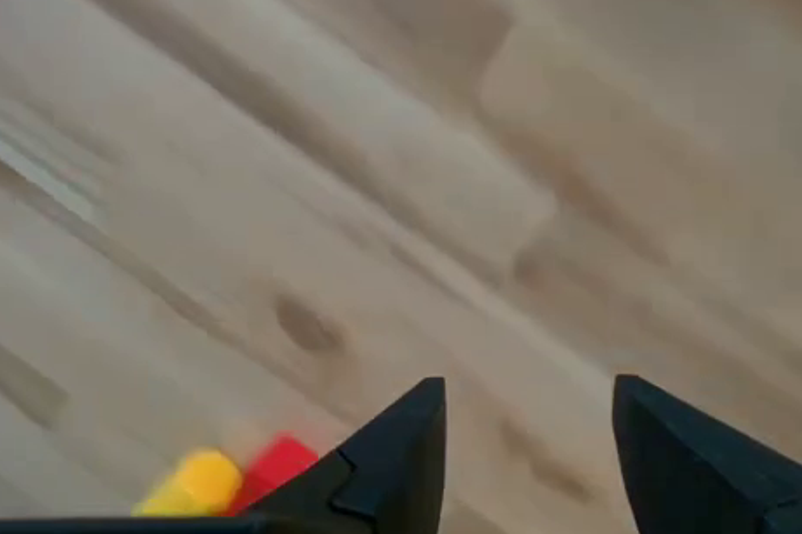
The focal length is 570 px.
(1) Lateral offset, tool tip to the yellow block seen at (x=195, y=493) (centimetres)?
Solution: left: 14.1
(2) What offset, measured in the gripper's frame, separates the fingertips from the red bar block seen at (x=284, y=460) (centimetres)?
Solution: left: 10.1; down: 10.2; forward: 12.0
(3) which way in the cam pic up or down so the jaws face the yellow block seen at (x=195, y=493)
Solution: down
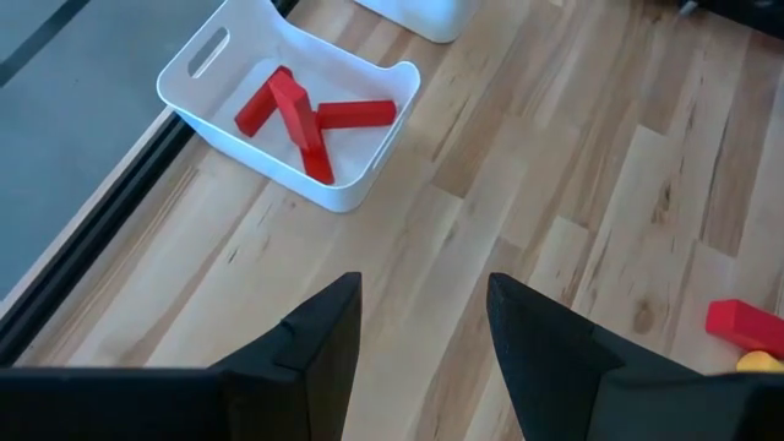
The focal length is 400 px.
(4) Lateral offset, tool tip to the red bar block seen at (x=739, y=324) (centimetres)?
Solution: right: 28.6
(5) What offset, measured in the gripper's frame, separates the fingertips from the white bin seen at (x=262, y=43) (centimetres)?
Solution: left: 14.9; up: 9.2; forward: 35.5
(6) which way in the cam pic up or down so the jaws face the red bar block seen at (x=739, y=324)
Solution: down
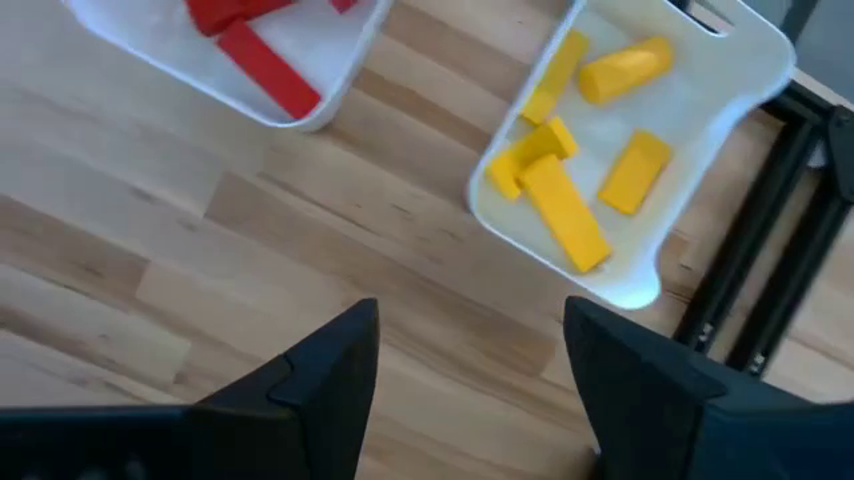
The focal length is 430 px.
(7) Lateral offset, tool tip to the yellow cylinder seen at (x=630, y=67) (centimetres)?
Solution: right: 13.2
(8) What offset, measured in the gripper's frame, separates the fingertips from the red block seen at (x=242, y=44) (centimetres)?
Solution: left: 14.2; up: 7.8; forward: 22.4
(9) which way in the cam pic up or down so the jaws face the yellow cylinder seen at (x=630, y=67)
Solution: up
